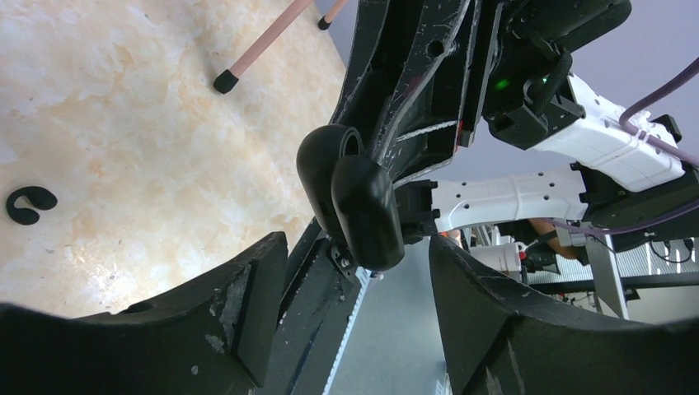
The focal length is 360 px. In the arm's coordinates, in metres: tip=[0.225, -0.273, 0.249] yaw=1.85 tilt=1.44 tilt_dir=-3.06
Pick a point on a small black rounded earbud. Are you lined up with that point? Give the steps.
Small black rounded earbud: pixel (42, 199)
Spot straight below the gripper: (355, 243)
Gap right in the image ≈ -0.057 m
Gap up in the image ≈ 0.058 m
Image right, in the arm's axes = (cos(yaw), sin(yaw)) = (cos(1.85), sin(1.85)) = (-0.276, 0.961)
Image up, in the arm's axes = (-sin(yaw), cos(yaw)) = (-0.961, -0.276)
Move = gap right * image right + gap up * image up = -0.057 * (-0.276, 0.961) + 0.058 * (-0.961, -0.276) = (-0.040, -0.071) m
New position = tip + move = (0.225, -0.273) + (-0.040, -0.071) = (0.185, -0.344) m
Distance to move = sqrt((-0.040)^2 + (-0.071)^2) = 0.081 m
Lined up (within 0.02 m)? 0.081 >= 0.02, so no
